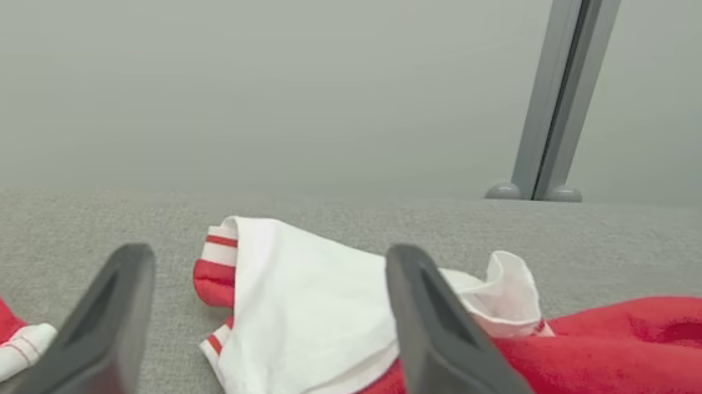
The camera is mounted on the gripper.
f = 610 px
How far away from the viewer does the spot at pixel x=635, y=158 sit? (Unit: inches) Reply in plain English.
Roughly 29 in from the viewpoint.
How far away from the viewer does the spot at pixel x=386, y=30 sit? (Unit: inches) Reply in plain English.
Roughly 26 in from the viewpoint.
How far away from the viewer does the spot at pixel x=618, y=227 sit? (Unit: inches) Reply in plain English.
Roughly 16 in from the viewpoint.
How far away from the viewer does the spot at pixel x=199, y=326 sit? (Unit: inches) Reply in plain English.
Roughly 11 in from the viewpoint.
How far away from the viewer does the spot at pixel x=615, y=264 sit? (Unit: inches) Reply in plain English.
Roughly 14 in from the viewpoint.
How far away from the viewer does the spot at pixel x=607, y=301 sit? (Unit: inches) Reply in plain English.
Roughly 12 in from the viewpoint.
